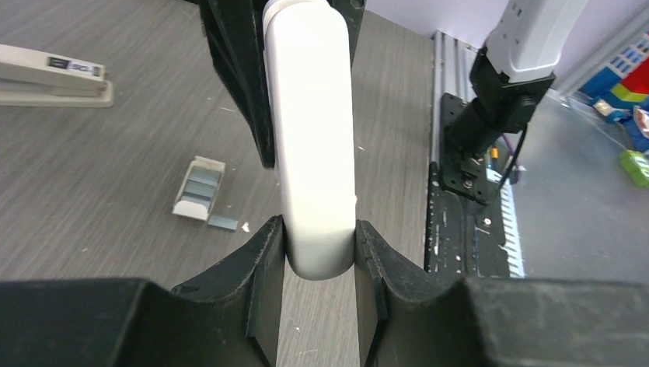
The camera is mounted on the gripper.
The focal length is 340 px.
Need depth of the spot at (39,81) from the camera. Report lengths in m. 0.306
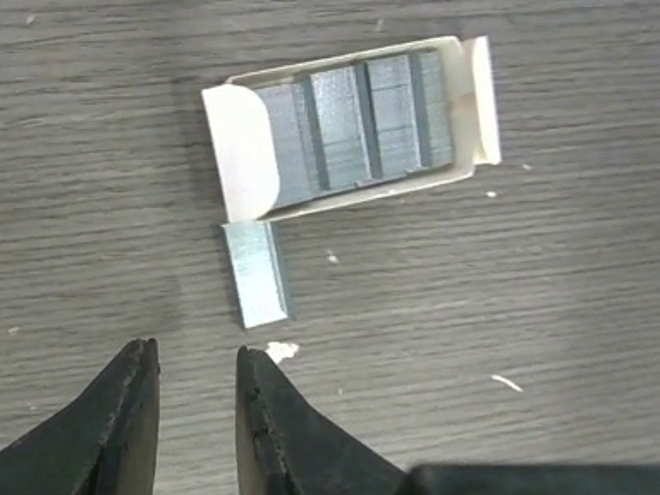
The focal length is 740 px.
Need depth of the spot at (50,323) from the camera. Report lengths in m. 0.162
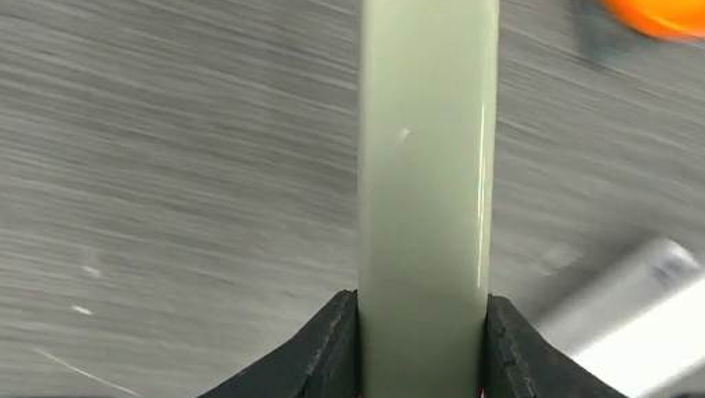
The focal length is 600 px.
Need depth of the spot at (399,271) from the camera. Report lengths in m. 0.118
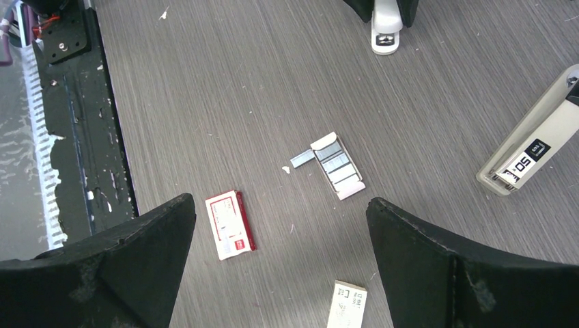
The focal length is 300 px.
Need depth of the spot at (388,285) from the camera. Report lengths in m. 0.120
